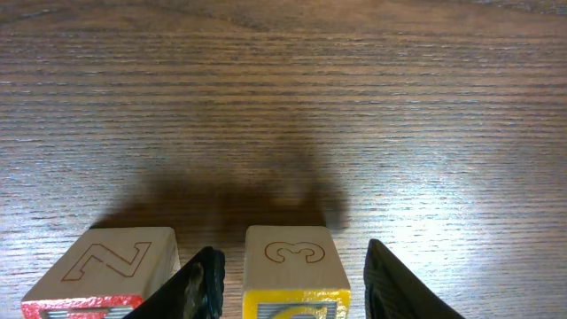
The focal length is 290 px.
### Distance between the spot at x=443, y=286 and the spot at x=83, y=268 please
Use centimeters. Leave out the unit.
13.3

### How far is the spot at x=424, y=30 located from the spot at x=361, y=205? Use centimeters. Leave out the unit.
5.9

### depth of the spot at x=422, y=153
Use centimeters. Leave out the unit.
9.8

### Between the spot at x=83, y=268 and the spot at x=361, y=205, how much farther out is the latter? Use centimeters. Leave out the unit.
2.3

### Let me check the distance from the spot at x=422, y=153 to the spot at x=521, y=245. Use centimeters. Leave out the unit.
6.4

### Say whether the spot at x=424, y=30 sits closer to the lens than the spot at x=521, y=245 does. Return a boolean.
true

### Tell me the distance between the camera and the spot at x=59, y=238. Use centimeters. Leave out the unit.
9.9

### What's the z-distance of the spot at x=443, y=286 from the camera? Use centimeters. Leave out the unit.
12.1

